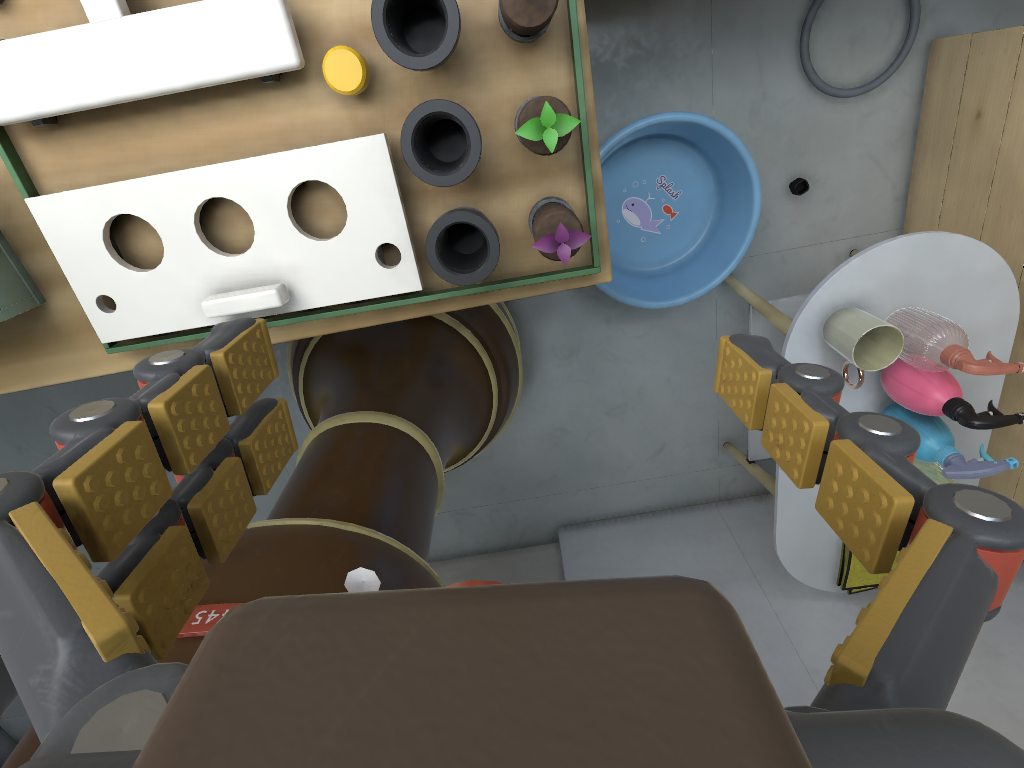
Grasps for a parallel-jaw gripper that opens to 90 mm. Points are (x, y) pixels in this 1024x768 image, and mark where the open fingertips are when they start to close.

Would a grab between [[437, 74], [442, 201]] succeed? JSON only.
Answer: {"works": false, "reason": "blocked"}

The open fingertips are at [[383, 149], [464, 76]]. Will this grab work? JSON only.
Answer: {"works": false, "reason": "blocked"}

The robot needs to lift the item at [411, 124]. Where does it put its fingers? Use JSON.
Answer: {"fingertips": [[416, 87], [471, 190]]}

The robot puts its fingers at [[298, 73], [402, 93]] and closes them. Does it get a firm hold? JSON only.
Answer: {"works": false, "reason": "blocked"}

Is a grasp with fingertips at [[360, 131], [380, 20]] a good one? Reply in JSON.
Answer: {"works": false, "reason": "blocked"}

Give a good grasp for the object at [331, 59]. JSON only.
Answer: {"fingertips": [[312, 22], [386, 119]]}

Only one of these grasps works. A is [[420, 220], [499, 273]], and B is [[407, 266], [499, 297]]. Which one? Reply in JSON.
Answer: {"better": "A", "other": "slips"}

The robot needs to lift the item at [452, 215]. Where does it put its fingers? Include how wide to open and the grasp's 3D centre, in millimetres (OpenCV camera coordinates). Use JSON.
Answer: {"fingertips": [[416, 225], [512, 253]], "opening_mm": 73, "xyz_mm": [-35, -108, 409]}

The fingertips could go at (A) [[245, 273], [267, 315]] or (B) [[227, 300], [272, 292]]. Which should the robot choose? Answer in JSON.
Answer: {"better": "A", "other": "too_narrow"}

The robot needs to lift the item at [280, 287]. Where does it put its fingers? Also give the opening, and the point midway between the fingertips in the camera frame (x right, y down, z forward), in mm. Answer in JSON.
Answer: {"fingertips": [[240, 273], [258, 317]], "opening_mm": 36, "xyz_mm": [-201, -67, 420]}

